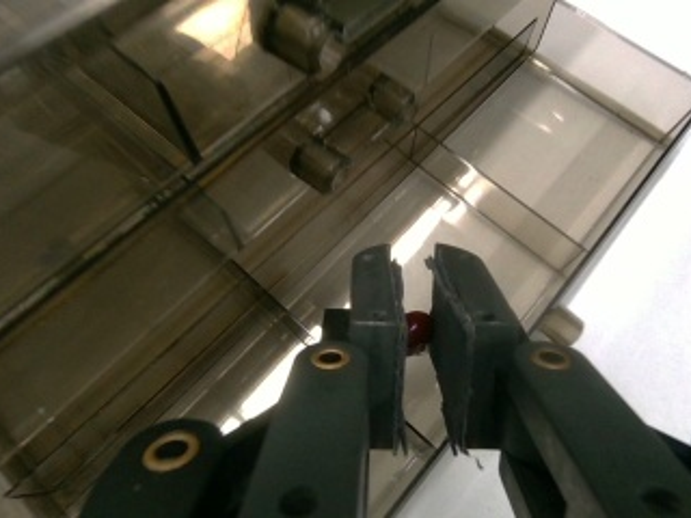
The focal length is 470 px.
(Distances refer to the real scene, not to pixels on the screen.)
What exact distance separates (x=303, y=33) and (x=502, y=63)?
0.435ft

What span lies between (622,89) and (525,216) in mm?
77

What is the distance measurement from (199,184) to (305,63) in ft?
0.10

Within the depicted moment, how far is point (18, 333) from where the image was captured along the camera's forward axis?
75 mm

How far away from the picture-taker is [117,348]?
0.10m

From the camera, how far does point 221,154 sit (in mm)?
86

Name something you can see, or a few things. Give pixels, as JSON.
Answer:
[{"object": "small red bead", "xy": [417, 324]}]

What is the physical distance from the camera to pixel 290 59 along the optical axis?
0.08 metres

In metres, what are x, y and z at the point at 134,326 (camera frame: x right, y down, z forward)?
(-0.044, 0.014, 0.100)

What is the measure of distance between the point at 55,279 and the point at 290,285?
7.8 centimetres

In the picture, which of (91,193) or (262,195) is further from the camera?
(262,195)

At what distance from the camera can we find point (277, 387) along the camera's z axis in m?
0.13

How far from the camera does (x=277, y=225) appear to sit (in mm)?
122

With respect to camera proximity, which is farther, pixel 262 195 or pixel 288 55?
pixel 262 195

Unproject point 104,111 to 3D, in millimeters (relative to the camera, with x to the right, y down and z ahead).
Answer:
(-32, -20, 64)

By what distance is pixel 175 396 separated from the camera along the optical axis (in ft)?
0.43

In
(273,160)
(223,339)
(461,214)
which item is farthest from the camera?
(461,214)

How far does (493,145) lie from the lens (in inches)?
6.71
